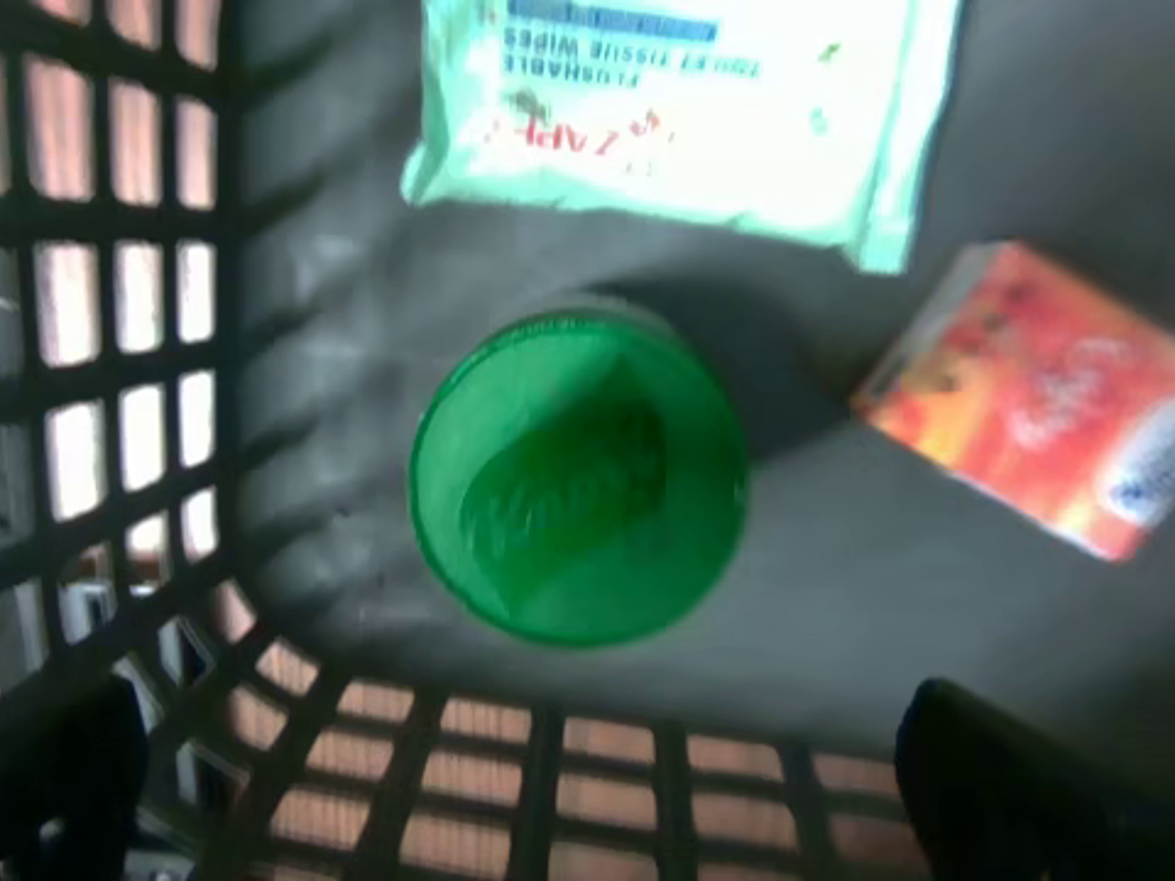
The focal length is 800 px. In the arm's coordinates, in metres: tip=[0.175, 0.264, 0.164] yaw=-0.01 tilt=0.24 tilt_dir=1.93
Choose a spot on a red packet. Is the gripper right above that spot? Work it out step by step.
Red packet: at (1039, 390)
Spot straight below the gripper: (537, 552)
Error right in the picture: about 0.117 m
Error up in the picture: about 0.024 m
Picture right, in the arm's axes = (cos(yaw), sin(yaw)) = (cos(-0.01), sin(-0.01)) = (1.000, -0.010)
Picture up, in the arm's axes = (-sin(yaw), cos(yaw)) = (0.010, 1.000)
Move = error right * picture right + error up * picture up = 0.117 * (1.000, -0.010) + 0.024 * (0.010, 1.000) = (0.117, 0.023) m
Goal = tip + move = (0.175, 0.264) + (0.117, 0.023) = (0.292, 0.287) m
Length of the move = sqrt(0.117^2 + 0.023^2) = 0.119 m
Lined up (within 0.02 m)? 0.119 >= 0.02, so no
